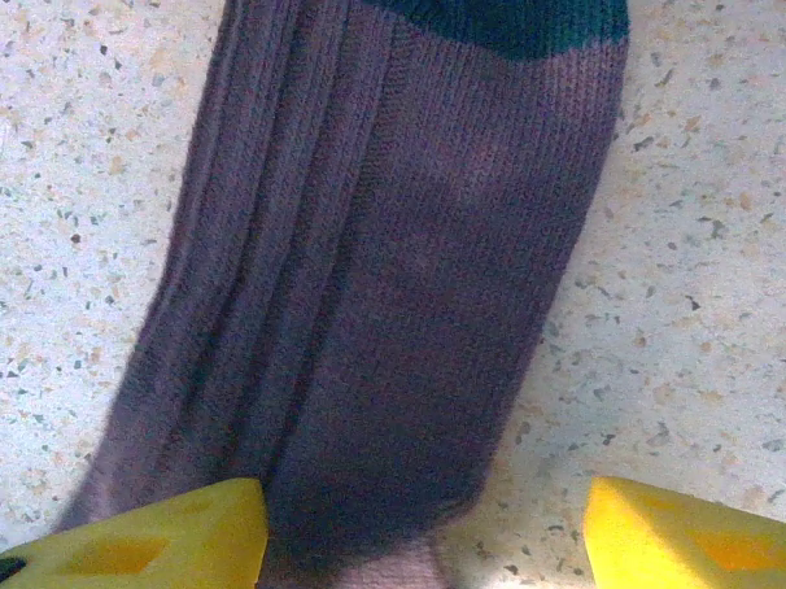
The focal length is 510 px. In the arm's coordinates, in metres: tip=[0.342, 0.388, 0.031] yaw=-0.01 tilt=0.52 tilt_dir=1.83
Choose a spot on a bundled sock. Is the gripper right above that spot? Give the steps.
Bundled sock: pixel (396, 158)
Going straight down, the gripper lands at: (435, 481)
Error right in the picture ≈ -0.008 m
Error up in the picture ≈ 0.069 m
Picture right, in the arm's axes = (cos(yaw), sin(yaw)) = (cos(-0.01), sin(-0.01)) = (1.000, -0.010)
Picture up, in the arm's axes = (-sin(yaw), cos(yaw)) = (0.010, 1.000)
Move = error right · picture right + error up · picture up = -0.008 · (1.000, -0.010) + 0.069 · (0.010, 1.000) = (-0.007, 0.069) m
New position = tip + move = (0.342, 0.388) + (-0.007, 0.069) = (0.335, 0.457) m
Length of the move = √((-0.007)² + 0.069²) = 0.069 m
Lined up (within 0.02 m)? 0.069 ≥ 0.02, so no
